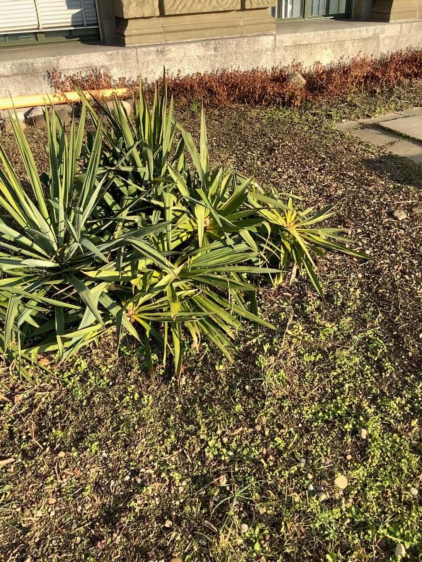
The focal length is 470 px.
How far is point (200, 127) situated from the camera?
99.2 inches

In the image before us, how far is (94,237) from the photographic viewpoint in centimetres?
211

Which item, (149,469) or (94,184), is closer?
(149,469)

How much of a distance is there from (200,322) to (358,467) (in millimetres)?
852

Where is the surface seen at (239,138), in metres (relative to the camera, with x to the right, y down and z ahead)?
(0.26, -1.22, 4.17)

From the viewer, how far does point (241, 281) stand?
7.66ft

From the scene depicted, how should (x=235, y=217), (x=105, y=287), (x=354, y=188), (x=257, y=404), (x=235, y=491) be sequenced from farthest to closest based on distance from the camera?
(x=354, y=188) → (x=235, y=217) → (x=105, y=287) → (x=257, y=404) → (x=235, y=491)

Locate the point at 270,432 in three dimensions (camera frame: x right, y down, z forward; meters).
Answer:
(0.21, 0.55, 1.62)

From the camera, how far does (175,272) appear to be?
2.03 meters

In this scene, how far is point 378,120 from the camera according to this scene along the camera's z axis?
15.4 feet

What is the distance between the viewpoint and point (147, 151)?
2.21 meters

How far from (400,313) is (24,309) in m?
1.57

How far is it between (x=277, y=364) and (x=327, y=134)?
3064mm

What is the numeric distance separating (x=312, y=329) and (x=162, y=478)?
89 cm

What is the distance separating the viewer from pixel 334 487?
4.80ft

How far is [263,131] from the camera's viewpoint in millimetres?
4348

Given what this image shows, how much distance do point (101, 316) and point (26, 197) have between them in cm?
60

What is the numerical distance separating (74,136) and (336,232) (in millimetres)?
1499

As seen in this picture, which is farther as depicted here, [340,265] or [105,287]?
[340,265]

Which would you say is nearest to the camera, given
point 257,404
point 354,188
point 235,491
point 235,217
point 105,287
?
point 235,491

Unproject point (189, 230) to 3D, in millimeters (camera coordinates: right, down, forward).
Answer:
(-100, -213, 2230)

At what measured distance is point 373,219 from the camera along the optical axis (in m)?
2.77
